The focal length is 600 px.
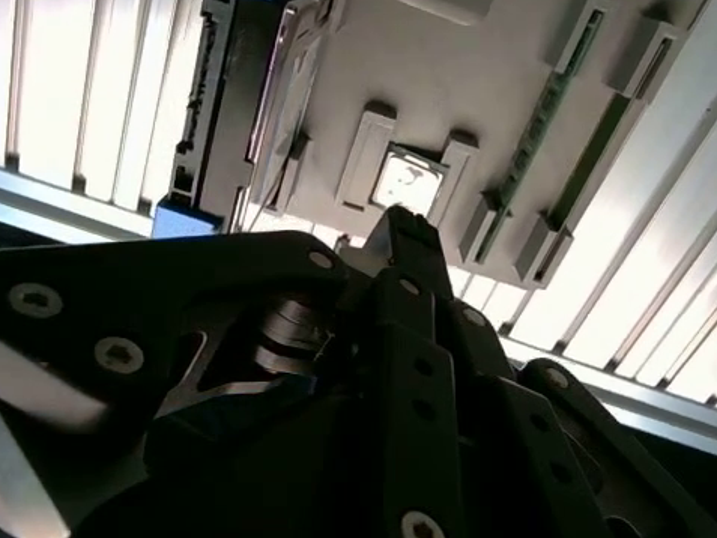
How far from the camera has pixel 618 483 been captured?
0.103 meters

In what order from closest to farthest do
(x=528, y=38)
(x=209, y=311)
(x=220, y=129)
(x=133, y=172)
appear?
(x=209, y=311) → (x=220, y=129) → (x=528, y=38) → (x=133, y=172)

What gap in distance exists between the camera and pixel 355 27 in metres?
0.300

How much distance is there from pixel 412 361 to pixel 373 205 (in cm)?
24.9

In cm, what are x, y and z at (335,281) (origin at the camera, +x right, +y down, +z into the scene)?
(-0.4, 0.2, 11.4)

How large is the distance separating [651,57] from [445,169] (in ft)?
0.361

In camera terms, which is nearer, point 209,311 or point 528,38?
point 209,311

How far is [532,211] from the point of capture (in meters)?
0.342

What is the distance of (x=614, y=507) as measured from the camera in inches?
3.95

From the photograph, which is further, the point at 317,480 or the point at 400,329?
the point at 400,329

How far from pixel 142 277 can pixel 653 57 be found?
0.278 metres

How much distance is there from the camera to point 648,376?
401 millimetres

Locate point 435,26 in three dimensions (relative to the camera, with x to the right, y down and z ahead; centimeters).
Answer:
(3.8, -12.1, 29.8)

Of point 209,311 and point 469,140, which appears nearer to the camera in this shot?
point 209,311

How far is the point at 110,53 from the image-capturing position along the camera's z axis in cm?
31.9

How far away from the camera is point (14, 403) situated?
7.3cm

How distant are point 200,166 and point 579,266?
26.3 cm

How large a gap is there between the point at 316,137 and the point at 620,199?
0.178m

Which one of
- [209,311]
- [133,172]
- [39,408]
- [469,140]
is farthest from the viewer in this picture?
[133,172]

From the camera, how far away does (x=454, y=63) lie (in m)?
0.306

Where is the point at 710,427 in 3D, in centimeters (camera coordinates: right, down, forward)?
(25.3, 11.4, 42.1)

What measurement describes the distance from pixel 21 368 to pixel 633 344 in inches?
15.43

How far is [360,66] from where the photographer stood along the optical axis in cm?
30.8
